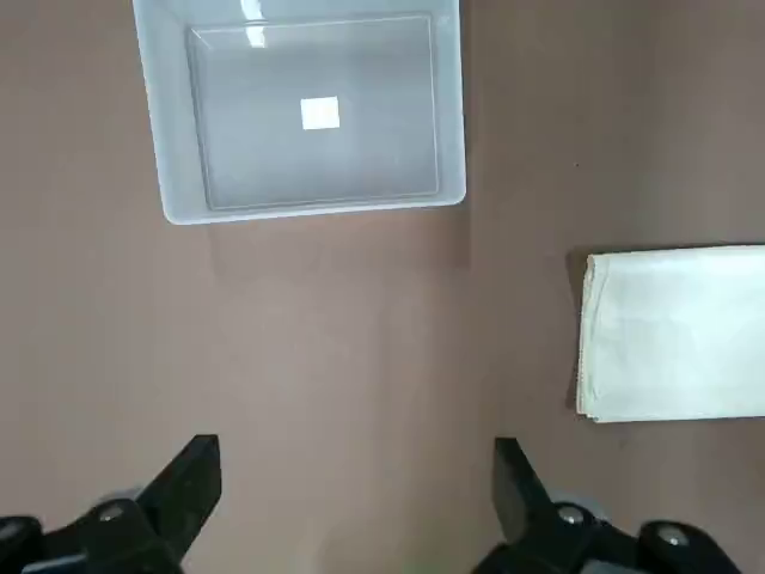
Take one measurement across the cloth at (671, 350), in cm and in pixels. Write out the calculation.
Actual size ≈ 23.6 cm
Edge pixels: (671, 251), (671, 419)
Size in pixels = 419 − 251 = 168 px
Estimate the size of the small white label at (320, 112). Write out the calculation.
Actual size ≈ 4.6 cm
Edge pixels: (301, 114), (338, 112)
Size in pixels = √((338 − 301)² + (114 − 112)²) = 37 px
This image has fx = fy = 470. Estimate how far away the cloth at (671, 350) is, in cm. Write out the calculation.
Depth = focal length × actual size ÷ size in pixels = 470 × 23.6 ÷ 168 = 66.0 cm
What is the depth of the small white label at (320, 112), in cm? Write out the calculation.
Depth = focal length × actual size ÷ size in pixels = 470 × 4.6 ÷ 37 = 58.4 cm
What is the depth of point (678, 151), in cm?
58.9
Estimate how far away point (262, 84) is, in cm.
56.4
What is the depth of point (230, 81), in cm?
56.2
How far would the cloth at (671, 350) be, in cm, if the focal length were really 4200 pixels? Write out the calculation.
Depth = focal length × actual size ÷ size in pixels = 4200 × 23.6 ÷ 168 = 590.0 cm
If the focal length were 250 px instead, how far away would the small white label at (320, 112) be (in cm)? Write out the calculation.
Depth = focal length × actual size ÷ size in pixels = 250 × 4.6 ÷ 37 = 31.1 cm
